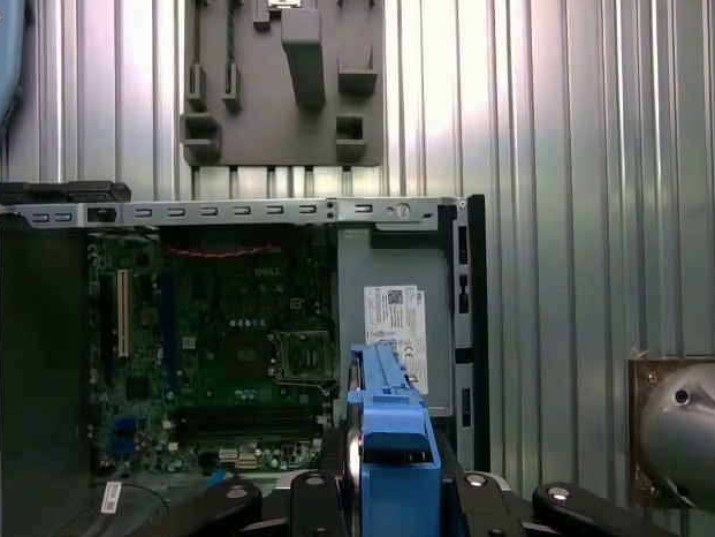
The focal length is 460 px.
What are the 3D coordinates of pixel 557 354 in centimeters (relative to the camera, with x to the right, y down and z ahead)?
(21.5, 9.2, 48.6)

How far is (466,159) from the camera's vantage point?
48.9 cm

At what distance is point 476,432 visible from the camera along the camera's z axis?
0.311 metres

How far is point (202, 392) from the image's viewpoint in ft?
1.481

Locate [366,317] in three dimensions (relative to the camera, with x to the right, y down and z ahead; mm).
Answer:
(6, 34, 320)

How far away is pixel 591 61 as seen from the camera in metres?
0.498

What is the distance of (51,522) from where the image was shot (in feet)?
1.258

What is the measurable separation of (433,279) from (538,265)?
0.218 m

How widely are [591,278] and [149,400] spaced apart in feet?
1.568

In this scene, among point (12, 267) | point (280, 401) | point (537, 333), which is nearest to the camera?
point (12, 267)

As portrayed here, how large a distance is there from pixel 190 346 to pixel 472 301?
0.288 m

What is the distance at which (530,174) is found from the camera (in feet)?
1.611

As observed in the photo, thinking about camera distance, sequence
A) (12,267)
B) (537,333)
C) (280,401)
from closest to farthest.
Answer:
(12,267) → (280,401) → (537,333)

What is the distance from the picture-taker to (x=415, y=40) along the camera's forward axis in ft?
1.610

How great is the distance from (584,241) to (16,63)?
60.7 cm

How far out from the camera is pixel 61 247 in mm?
411

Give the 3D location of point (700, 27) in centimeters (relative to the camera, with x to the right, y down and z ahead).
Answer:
(38.0, -26.7, 50.5)

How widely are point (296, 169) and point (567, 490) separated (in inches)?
16.56

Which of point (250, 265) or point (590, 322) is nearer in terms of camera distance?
point (250, 265)

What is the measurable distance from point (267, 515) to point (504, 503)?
54 millimetres

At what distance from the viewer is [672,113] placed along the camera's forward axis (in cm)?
50.1

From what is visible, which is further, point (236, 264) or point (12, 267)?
point (236, 264)

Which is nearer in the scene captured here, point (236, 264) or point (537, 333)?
point (236, 264)
